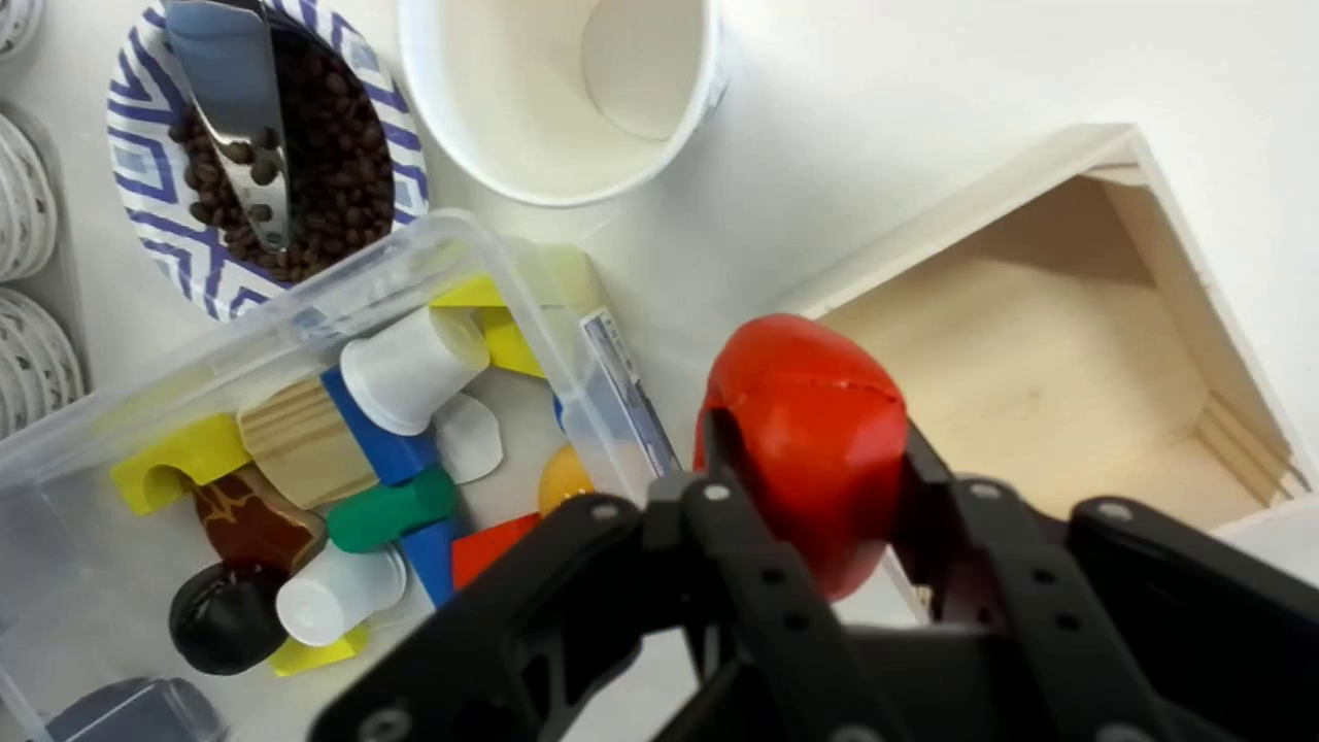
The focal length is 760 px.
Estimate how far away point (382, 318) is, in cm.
32.7
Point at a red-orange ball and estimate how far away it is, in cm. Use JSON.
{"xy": [808, 413], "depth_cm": 14.3}
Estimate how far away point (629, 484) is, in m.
0.246
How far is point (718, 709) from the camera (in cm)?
8.4
